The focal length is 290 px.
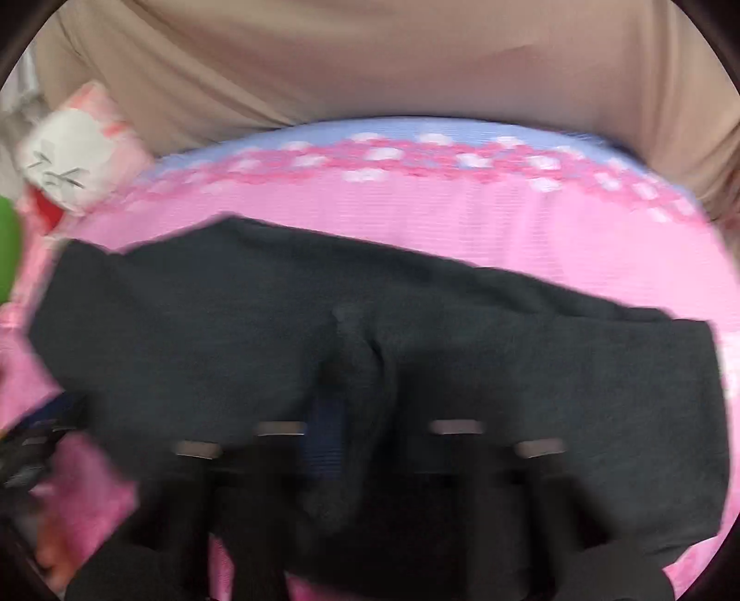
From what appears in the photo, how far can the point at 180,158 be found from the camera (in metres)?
0.505

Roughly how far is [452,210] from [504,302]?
113mm

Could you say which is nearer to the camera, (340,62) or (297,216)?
(297,216)

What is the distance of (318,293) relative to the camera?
17.3 centimetres

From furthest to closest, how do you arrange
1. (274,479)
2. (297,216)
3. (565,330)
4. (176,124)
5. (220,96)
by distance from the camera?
1. (176,124)
2. (220,96)
3. (297,216)
4. (565,330)
5. (274,479)

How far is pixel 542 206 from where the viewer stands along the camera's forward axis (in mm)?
232

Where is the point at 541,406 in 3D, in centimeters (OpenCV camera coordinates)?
(8.6, 5.3, 11.5)

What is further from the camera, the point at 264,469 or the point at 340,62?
the point at 340,62

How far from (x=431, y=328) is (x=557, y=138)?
1.442 feet

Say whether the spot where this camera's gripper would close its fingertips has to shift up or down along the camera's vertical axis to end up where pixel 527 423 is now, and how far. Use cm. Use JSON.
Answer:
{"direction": "down", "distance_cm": 2.2}

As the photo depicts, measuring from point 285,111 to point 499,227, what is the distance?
1.358 ft

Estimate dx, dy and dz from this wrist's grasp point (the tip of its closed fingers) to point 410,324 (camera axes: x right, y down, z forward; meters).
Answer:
(0.022, -0.024, 0.024)

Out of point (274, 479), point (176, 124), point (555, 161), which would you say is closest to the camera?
point (274, 479)

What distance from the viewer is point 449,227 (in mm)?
221

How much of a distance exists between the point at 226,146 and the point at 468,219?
20.17 inches

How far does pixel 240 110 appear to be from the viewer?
0.391 metres

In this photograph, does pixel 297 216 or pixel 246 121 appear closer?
pixel 297 216

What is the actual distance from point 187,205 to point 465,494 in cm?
41.6

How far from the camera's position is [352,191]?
0.893 feet

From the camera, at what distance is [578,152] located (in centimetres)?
30.6

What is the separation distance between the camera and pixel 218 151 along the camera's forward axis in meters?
0.455

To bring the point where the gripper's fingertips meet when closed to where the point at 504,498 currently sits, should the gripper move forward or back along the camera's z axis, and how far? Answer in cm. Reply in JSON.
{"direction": "back", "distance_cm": 7.8}

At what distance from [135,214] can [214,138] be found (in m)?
0.235

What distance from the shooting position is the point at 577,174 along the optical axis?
0.881 ft

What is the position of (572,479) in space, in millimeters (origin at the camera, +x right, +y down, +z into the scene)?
(56, 49, 50)

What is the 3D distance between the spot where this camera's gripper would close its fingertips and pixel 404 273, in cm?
7.5

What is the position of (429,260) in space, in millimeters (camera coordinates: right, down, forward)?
(40, -26, 180)
